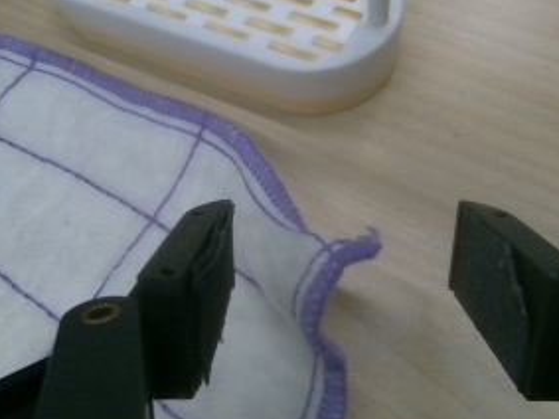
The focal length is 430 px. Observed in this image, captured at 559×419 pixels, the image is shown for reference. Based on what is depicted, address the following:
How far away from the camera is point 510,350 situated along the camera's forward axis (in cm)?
7.6

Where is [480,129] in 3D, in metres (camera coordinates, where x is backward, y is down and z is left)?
(-0.154, -0.030, -0.075)

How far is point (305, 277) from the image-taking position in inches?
5.32

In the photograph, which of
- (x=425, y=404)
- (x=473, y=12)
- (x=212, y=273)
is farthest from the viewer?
(x=473, y=12)

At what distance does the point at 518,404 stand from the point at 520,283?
0.065 meters

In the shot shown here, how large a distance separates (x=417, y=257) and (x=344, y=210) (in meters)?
0.029

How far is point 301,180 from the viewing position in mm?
157

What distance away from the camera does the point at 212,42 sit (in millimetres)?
159

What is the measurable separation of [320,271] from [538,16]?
0.142 meters

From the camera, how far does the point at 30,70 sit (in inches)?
7.96

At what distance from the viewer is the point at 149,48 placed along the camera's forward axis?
18.3 centimetres

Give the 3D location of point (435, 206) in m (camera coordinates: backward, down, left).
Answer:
(-0.145, -0.001, -0.054)

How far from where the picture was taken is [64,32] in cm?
21.0

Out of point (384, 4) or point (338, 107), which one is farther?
point (338, 107)

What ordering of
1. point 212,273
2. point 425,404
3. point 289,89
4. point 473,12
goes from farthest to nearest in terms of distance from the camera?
point 473,12 > point 289,89 > point 425,404 > point 212,273

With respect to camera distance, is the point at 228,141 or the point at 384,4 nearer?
the point at 384,4

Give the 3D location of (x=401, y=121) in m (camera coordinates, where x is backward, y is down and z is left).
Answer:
(-0.160, -0.033, -0.047)

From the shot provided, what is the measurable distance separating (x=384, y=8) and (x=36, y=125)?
0.491 ft

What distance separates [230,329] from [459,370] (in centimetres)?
7.1

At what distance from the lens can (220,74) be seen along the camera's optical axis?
0.558ft

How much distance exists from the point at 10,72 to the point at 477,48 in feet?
0.682

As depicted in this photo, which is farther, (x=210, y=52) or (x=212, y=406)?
(x=210, y=52)

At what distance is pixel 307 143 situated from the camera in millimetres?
163
